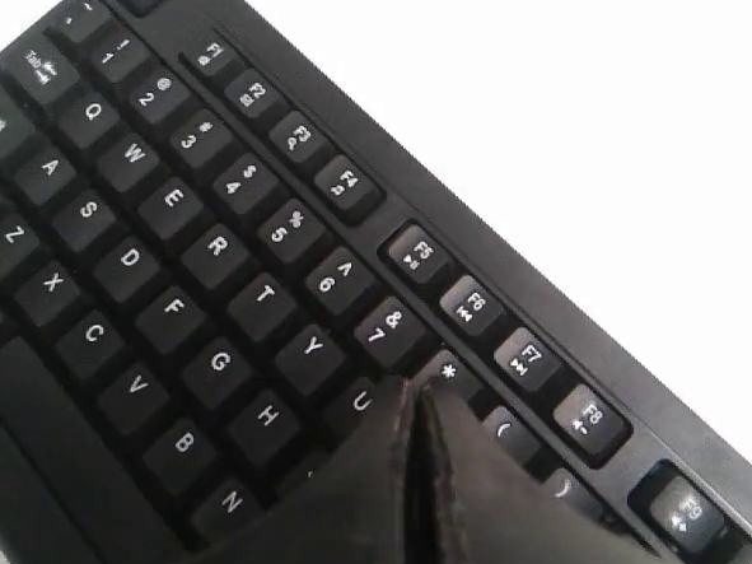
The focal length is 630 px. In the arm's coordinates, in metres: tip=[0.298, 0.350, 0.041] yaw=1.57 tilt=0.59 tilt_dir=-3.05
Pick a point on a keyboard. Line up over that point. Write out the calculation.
Keyboard: pixel (227, 253)
Spot straight below the gripper: (418, 450)
Error right in the image ≈ -0.051 m
Error up in the image ≈ 0.050 m
Image right, in the arm's axes = (cos(yaw), sin(yaw)) = (cos(1.57), sin(1.57)) = (0.001, 1.000)
Image up, in the arm's axes = (-sin(yaw), cos(yaw)) = (-1.000, 0.001)
Move = error right × image right + error up × image up = -0.051 × (0.001, 1.000) + 0.050 × (-1.000, 0.001) = (-0.050, -0.051) m
New position = tip + move = (0.298, 0.350) + (-0.050, -0.051) = (0.248, 0.299) m
Length of the move = √((-0.050)² + (-0.051)²) = 0.071 m
Lined up to begin with (within 0.02 m)? 0.071 ≥ 0.02, so no
